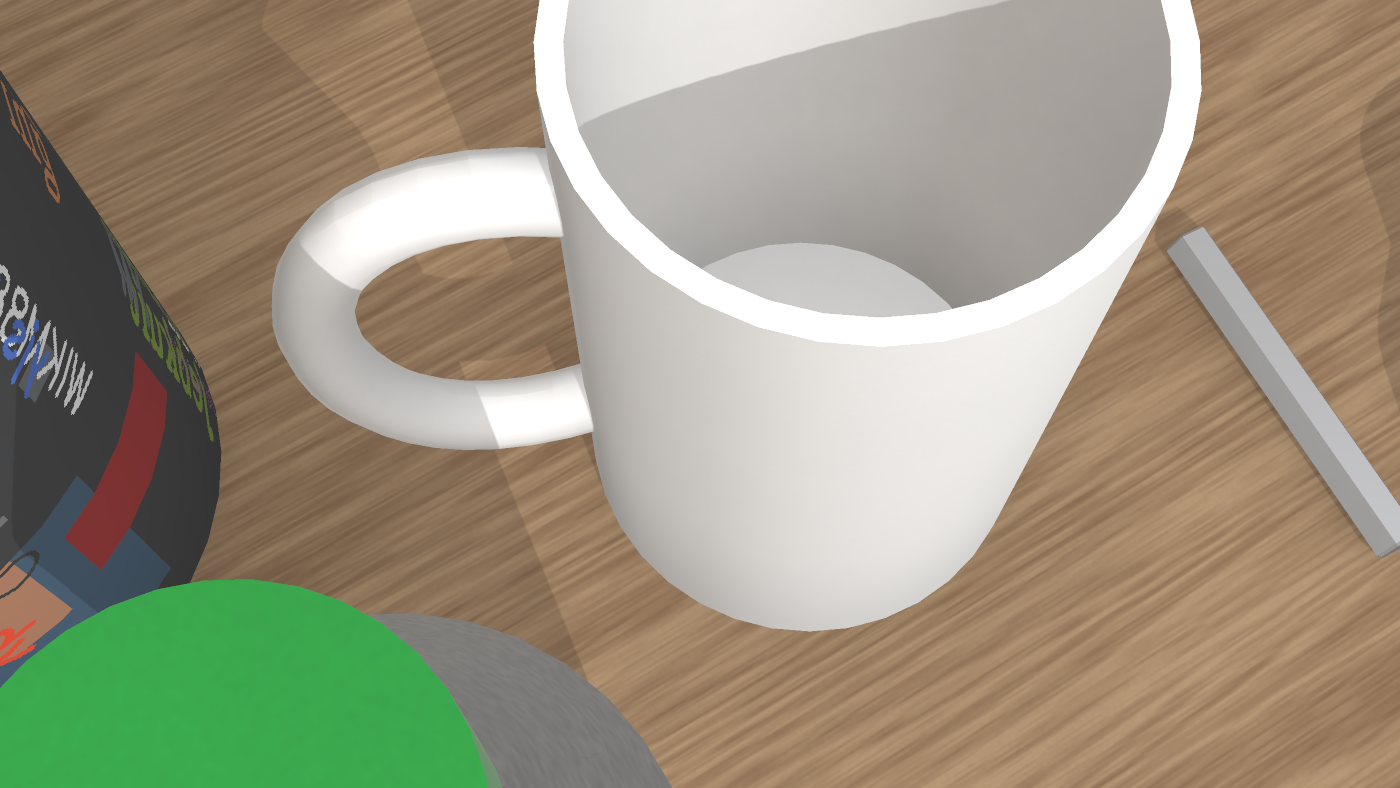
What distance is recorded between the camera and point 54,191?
199mm

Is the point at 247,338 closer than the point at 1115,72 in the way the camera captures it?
No

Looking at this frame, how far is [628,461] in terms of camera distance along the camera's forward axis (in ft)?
0.743

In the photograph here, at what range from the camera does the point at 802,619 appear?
0.254 meters

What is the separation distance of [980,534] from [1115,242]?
0.305 ft

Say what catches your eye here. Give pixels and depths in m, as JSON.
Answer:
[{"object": "mug", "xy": [801, 209], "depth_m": 0.270}]

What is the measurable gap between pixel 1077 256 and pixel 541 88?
5.6 centimetres

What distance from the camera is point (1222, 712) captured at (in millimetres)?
255

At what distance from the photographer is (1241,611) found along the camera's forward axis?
261mm

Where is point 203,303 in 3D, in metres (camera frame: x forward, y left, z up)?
(0.281, 0.082, 0.015)

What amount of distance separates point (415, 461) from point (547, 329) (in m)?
0.031

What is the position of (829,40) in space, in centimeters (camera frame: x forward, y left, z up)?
(22.6, -1.7, 4.7)

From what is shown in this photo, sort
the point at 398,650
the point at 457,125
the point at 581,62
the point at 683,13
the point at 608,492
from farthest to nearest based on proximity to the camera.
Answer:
the point at 457,125, the point at 608,492, the point at 683,13, the point at 581,62, the point at 398,650

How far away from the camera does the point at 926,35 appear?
22.0 centimetres

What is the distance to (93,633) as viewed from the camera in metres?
0.092

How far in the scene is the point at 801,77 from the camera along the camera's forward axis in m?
0.234

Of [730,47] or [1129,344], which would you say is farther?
[1129,344]

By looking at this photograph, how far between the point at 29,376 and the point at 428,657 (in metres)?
0.089
